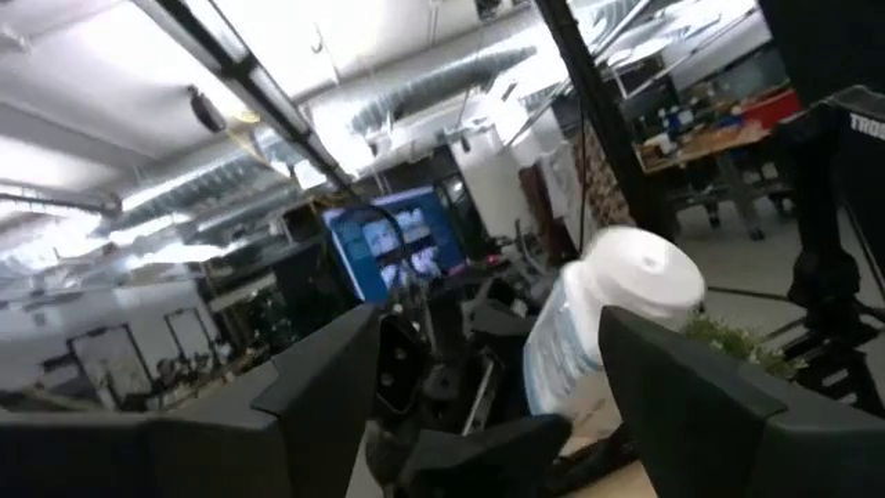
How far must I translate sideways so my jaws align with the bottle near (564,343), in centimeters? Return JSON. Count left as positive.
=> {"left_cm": -3.4}
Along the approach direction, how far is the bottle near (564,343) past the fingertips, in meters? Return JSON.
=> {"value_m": 0.051}
